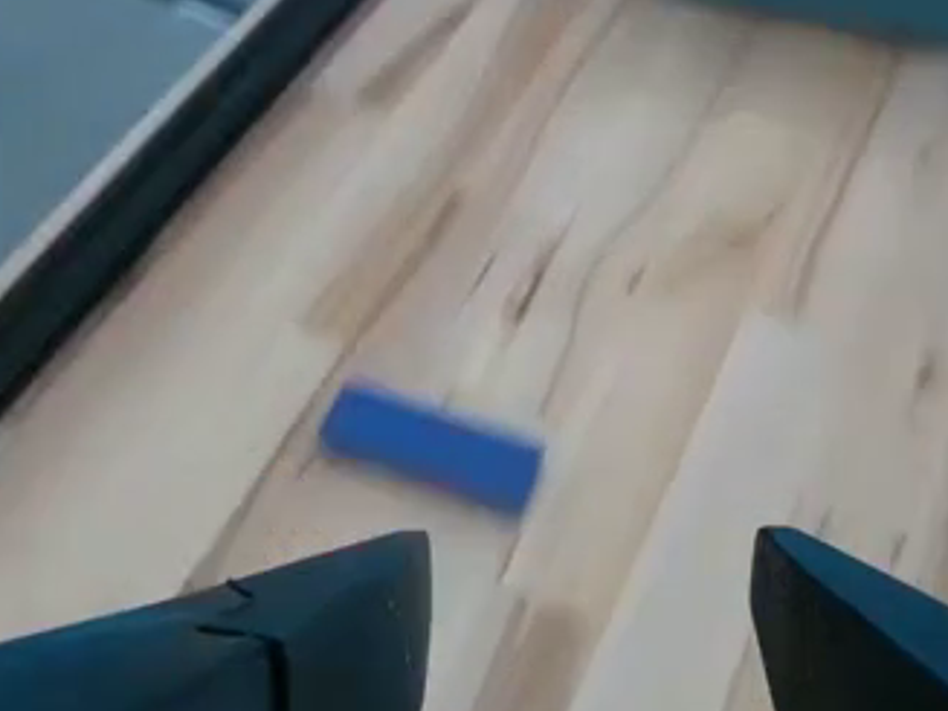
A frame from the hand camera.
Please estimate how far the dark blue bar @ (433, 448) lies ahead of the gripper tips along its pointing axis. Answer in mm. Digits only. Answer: 204
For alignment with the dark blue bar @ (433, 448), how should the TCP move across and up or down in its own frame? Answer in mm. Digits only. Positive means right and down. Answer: (-36, 68)
